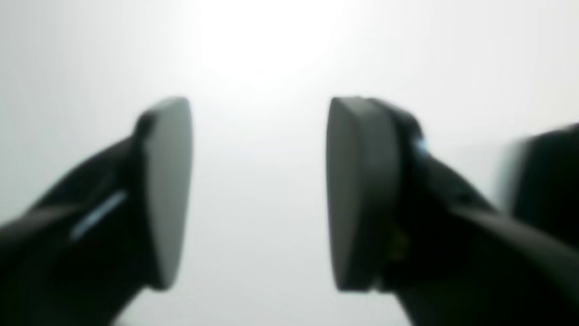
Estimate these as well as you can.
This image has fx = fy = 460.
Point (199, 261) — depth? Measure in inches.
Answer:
Roughly 9.0 inches from the viewpoint.
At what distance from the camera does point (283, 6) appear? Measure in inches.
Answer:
Roughly 10.2 inches from the viewpoint.
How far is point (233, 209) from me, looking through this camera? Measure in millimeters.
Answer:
It's about 236 millimeters away.
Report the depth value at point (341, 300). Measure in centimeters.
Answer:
24.8 centimeters or so.
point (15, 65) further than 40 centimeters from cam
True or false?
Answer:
false
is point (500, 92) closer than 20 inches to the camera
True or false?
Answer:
true
